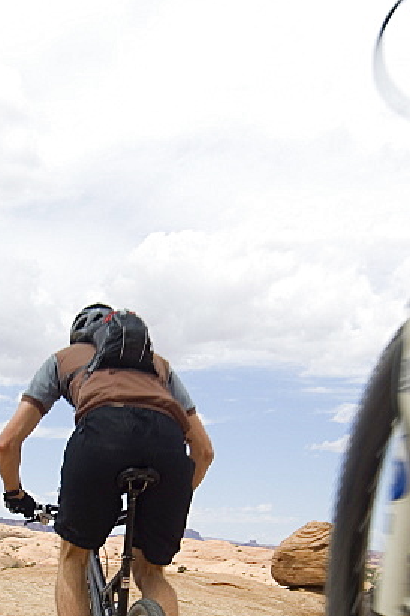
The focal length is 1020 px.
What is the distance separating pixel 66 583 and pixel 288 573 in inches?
554

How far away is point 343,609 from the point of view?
6.25ft

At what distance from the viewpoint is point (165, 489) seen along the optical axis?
3.78 metres

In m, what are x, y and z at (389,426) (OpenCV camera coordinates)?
(0.35, 0.22, 1.92)

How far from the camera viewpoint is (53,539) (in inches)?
1696

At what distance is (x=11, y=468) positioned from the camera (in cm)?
432

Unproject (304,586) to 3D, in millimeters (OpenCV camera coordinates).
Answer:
(1748, 4868, 17457)

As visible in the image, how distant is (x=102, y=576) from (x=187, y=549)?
126 feet

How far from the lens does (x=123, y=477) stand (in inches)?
145

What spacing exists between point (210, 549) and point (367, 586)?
4075cm

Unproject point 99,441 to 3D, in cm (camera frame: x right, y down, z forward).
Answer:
(-38, 49, 366)

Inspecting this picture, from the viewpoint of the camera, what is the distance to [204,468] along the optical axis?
436 centimetres

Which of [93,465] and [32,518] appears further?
[32,518]

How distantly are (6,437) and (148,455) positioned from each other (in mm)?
784

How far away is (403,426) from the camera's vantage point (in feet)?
5.84

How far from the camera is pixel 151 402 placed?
3776mm

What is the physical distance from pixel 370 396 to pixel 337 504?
22 cm

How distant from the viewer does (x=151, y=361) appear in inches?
154

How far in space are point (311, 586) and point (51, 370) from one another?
560 inches
